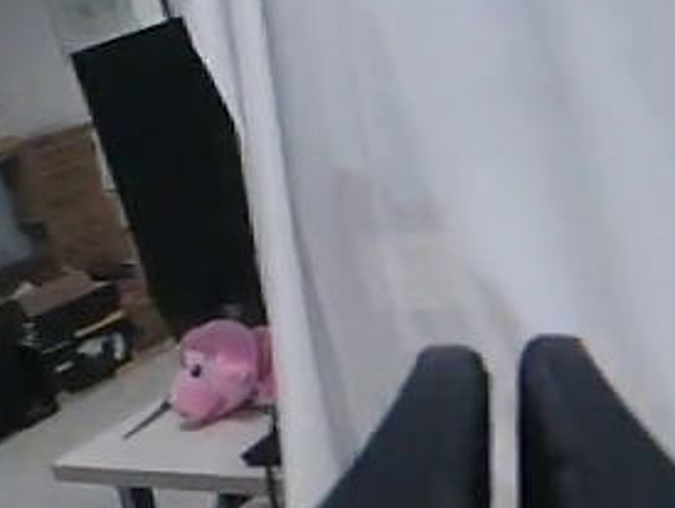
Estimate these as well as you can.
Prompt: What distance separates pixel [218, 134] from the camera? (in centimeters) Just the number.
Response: 206.8

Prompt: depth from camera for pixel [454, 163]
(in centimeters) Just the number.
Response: 104.8

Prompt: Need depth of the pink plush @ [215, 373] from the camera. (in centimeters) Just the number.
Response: 180.1

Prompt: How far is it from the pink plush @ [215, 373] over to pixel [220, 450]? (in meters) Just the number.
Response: 0.112

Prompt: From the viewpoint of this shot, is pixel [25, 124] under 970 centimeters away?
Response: Yes

